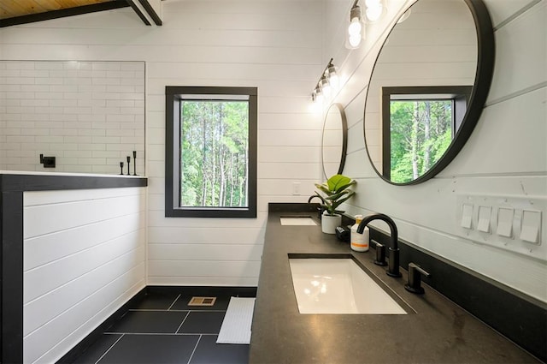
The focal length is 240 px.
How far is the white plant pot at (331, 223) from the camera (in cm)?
146.2
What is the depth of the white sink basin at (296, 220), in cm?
213.5
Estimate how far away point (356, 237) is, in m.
1.119
